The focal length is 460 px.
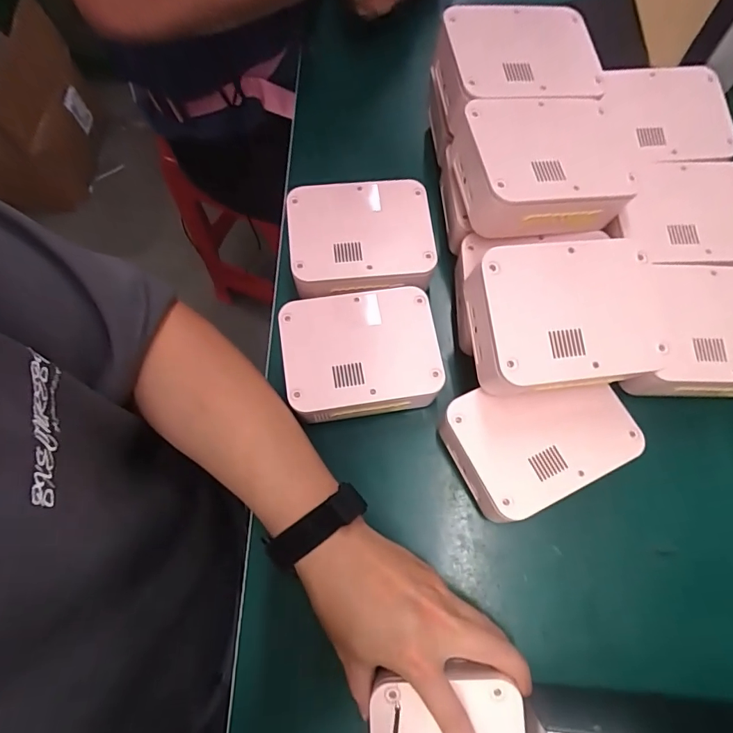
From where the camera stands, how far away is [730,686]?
307 millimetres

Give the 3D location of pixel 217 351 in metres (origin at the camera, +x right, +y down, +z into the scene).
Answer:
(-0.109, -0.010, 0.340)

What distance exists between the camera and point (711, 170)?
0.392 metres

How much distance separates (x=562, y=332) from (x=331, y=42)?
0.421 metres

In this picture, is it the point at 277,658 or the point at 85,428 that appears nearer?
the point at 85,428

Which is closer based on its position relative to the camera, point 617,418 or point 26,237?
point 26,237

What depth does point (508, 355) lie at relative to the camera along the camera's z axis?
0.979 feet

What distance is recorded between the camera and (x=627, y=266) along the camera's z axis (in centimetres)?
32.1

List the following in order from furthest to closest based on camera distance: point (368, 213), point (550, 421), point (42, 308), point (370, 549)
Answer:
1. point (368, 213)
2. point (550, 421)
3. point (370, 549)
4. point (42, 308)

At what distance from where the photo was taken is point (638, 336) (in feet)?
1.016

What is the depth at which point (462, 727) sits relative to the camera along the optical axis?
263 millimetres

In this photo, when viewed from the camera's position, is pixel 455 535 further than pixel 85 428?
Yes

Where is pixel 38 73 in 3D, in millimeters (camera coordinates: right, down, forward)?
(-855, -762, 1262)

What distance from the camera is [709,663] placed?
31.6cm

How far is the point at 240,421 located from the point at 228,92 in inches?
18.65

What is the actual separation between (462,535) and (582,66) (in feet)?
1.351

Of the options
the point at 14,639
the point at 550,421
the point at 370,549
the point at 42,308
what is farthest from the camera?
the point at 550,421

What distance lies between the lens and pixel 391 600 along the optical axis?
281 millimetres

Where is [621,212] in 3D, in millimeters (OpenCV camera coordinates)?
(208, -124, 372)

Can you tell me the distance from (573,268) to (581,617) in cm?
26.4

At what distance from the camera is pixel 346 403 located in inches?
14.26

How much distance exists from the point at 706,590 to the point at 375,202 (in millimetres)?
422

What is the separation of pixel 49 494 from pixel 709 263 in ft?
1.571
